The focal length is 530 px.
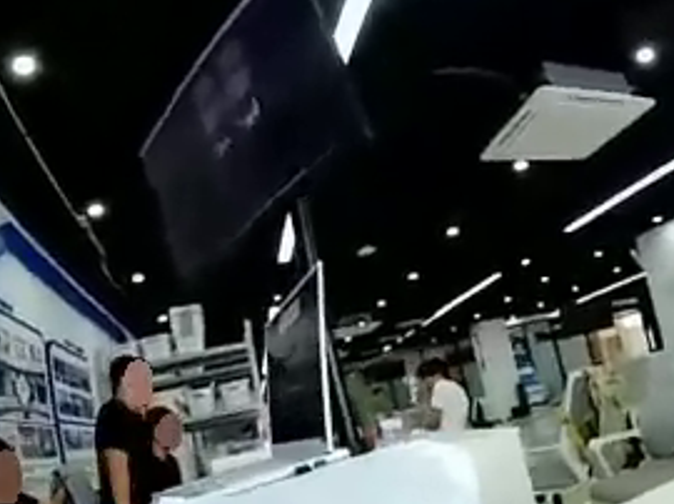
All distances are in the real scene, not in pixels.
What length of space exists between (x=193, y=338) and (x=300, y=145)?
4.38 m

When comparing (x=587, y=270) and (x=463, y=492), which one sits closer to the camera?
(x=463, y=492)

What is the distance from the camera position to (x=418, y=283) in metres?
5.06

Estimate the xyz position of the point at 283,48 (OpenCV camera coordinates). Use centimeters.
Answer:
(-9.3, -29.7, 73.4)

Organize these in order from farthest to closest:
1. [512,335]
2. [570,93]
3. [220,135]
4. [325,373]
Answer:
[512,335]
[570,93]
[220,135]
[325,373]

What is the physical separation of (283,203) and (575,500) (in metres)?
2.00

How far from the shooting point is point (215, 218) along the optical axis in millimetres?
924

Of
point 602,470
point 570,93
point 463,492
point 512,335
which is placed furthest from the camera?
point 512,335

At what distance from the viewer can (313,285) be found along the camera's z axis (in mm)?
725

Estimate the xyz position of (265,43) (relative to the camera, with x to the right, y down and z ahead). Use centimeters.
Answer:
(-12.4, -31.7, 76.0)

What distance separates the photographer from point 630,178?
14.261ft

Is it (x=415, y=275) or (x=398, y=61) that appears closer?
(x=398, y=61)

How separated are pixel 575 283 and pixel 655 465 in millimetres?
3111

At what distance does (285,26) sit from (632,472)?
2.16 metres

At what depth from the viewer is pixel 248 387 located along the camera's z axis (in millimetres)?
4745

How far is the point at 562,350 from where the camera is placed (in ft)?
14.85

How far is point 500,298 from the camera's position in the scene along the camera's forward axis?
4815mm

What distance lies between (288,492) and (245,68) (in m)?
0.68

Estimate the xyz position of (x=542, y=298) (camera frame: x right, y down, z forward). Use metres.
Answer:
(1.990, 0.424, 4.831)

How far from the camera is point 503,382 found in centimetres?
437.8

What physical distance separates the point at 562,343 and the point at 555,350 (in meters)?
0.11

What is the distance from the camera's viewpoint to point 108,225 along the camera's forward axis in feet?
13.52
